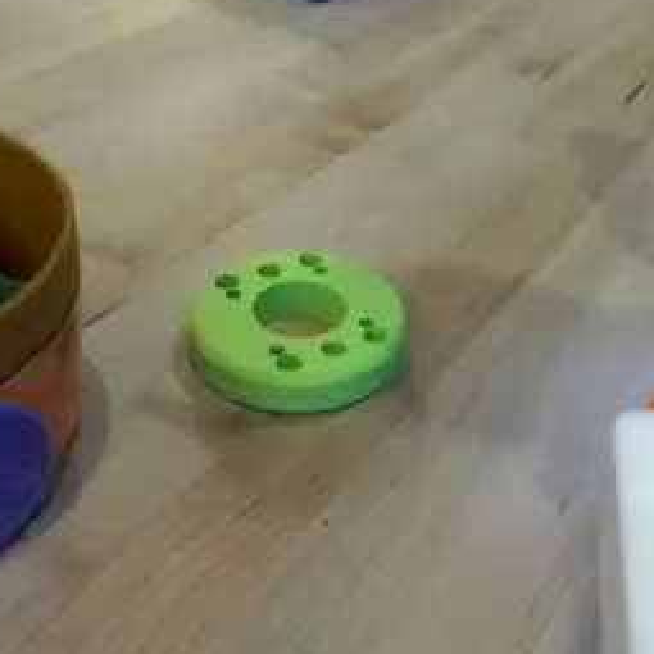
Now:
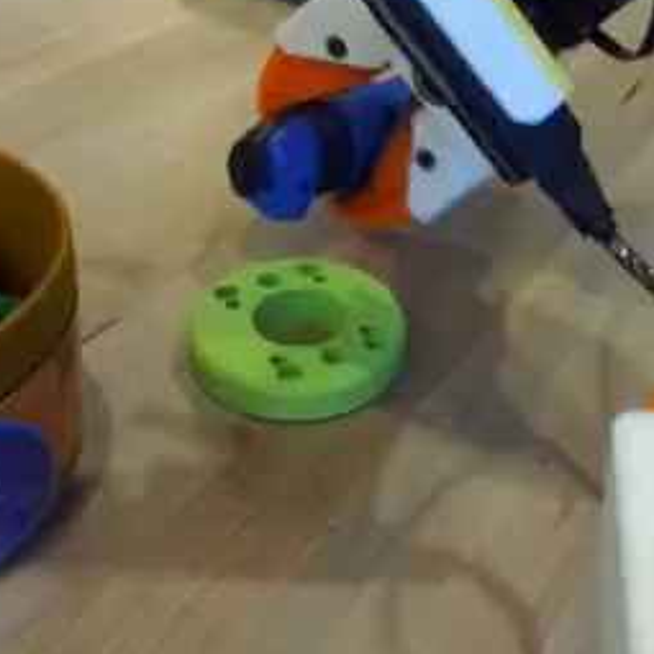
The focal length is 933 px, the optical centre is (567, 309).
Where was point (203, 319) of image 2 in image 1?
[204, 307]
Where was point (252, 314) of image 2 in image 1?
[253, 303]
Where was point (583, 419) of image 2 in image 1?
[581, 418]
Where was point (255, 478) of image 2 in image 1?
[252, 468]
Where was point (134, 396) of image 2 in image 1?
[132, 382]
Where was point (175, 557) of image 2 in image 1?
[170, 546]
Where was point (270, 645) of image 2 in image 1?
[264, 635]
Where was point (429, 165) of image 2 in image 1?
moved
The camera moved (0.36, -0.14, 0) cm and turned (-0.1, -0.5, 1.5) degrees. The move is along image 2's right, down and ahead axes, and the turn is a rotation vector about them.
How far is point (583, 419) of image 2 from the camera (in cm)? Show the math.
Match in image 1: (581, 418)
Lens distortion: small
Without the rotation = (581, 418) rotated by (0.1, 0.5, -1.5) degrees = (592, 416)
Disparity in x = 592 - 583 = 9 px, too small to triangulate
Depth by eye ≈ 40.3 cm
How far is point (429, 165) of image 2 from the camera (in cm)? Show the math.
Match in image 1: it moved, so can't triangulate
Depth by eye ≈ 42.6 cm
